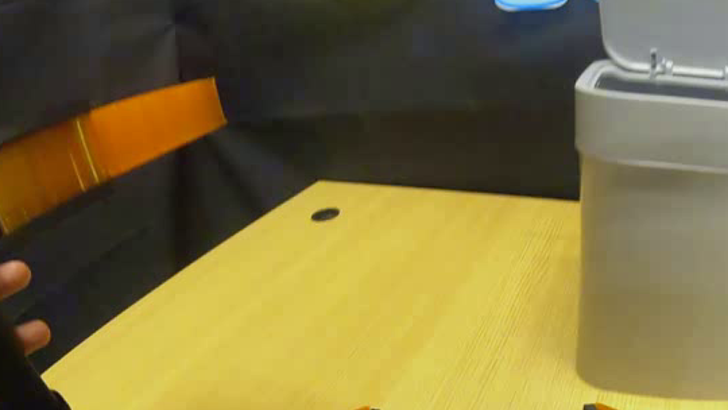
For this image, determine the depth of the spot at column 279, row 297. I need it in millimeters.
From the lens, the spot at column 279, row 297 is about 554 mm away.
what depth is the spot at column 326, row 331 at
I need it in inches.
Looking through the camera, the spot at column 326, row 331 is about 18.4 in away.
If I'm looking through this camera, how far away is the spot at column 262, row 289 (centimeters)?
The spot at column 262, row 289 lies at roughly 58.2 cm from the camera.
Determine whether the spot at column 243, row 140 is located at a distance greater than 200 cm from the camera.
No.
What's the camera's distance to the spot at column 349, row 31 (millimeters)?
In this image, the depth of the spot at column 349, row 31 is roughly 700 mm.
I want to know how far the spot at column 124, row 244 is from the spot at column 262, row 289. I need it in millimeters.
The distance separating the spot at column 124, row 244 and the spot at column 262, row 289 is roughly 586 mm.
